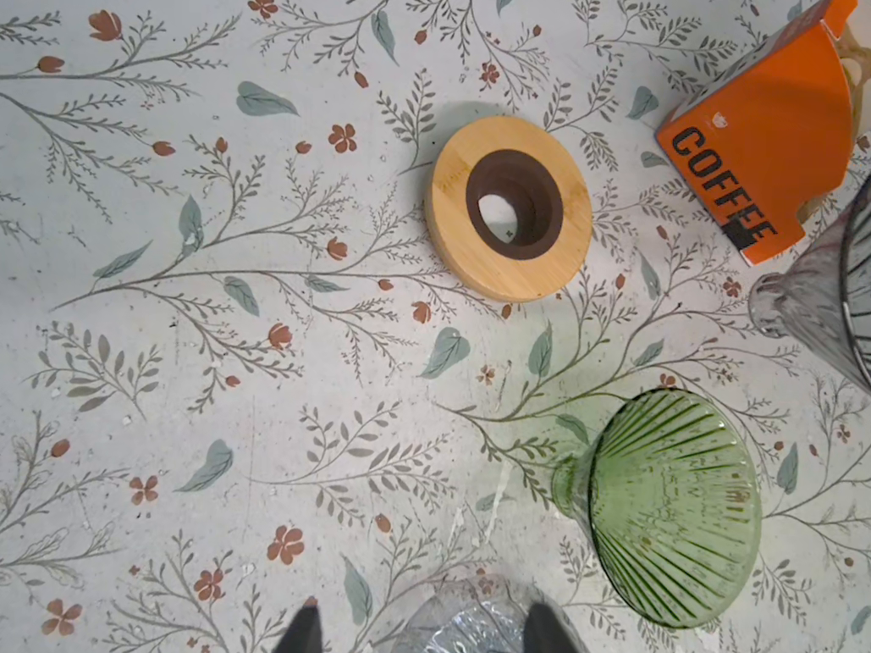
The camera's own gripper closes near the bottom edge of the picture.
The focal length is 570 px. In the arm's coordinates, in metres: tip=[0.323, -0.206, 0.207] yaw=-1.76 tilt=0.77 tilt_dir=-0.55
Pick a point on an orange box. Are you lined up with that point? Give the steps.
Orange box: at (759, 141)
Going straight down, the gripper lands at: (284, 529)
Gap right in the picture ≈ 0.265 m
Gap up in the picture ≈ 0.202 m
Picture right, in the arm's axes = (cos(yaw), sin(yaw)) = (cos(-1.76), sin(-1.76)) = (-0.188, -0.982)
Picture up, in the arm's axes = (-sin(yaw), cos(yaw)) = (0.982, -0.188)
Move = gap right × picture right + gap up × picture up = 0.265 × (-0.188, -0.982) + 0.202 × (0.982, -0.188) = (0.149, -0.298) m
Target = tip + move = (0.323, -0.206) + (0.149, -0.298) = (0.472, -0.504) m
Length of the move = √(0.149² + (-0.298)²) = 0.333 m
Lined up (within 0.02 m)? 0.333 ≥ 0.02, so no
